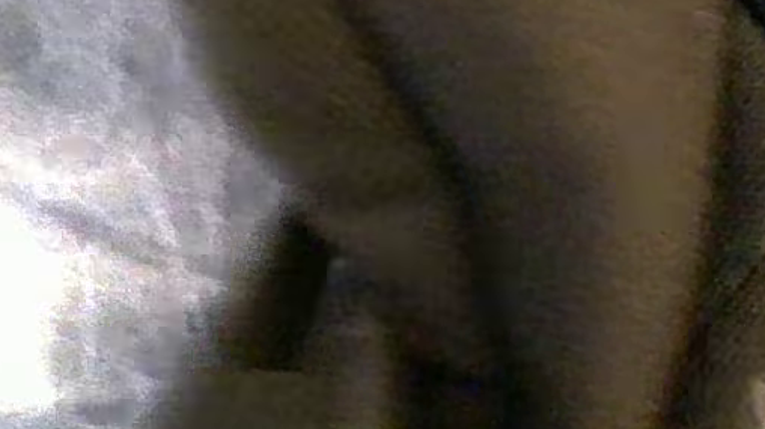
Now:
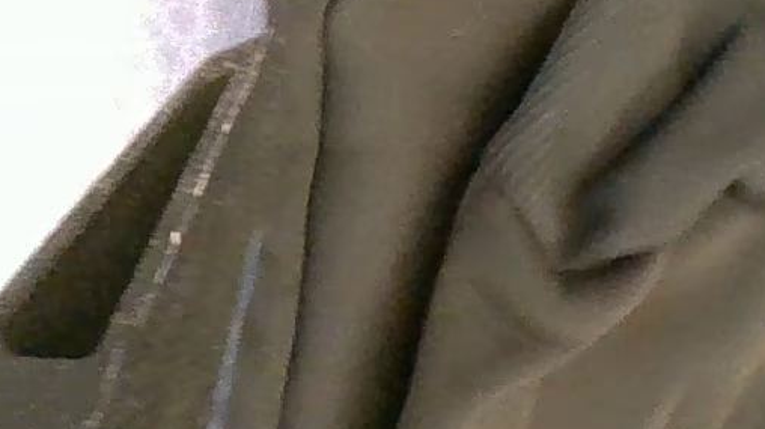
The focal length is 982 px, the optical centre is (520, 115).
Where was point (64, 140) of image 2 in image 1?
out of view
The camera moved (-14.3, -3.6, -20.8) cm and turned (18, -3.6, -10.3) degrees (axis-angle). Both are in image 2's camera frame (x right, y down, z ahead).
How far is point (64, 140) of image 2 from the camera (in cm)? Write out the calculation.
In image 1: out of view, so can't triangulate
Estimated depth: about 20.2 cm
